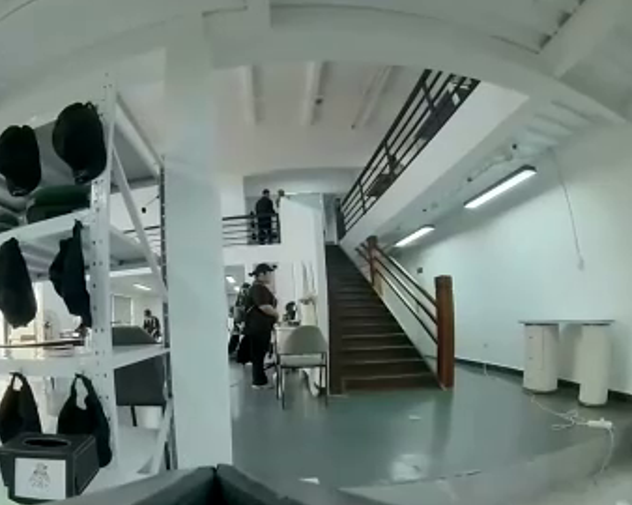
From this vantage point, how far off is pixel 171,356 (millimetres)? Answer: The depth is 942 mm.
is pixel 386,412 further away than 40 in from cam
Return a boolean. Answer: true
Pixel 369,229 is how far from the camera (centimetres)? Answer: It's about 539.4 cm away.
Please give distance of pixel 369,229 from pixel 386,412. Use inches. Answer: Best guess: 139.8 in.
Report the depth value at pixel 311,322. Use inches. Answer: Roughly 119.6 in from the viewpoint.
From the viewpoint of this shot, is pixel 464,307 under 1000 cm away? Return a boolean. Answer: true
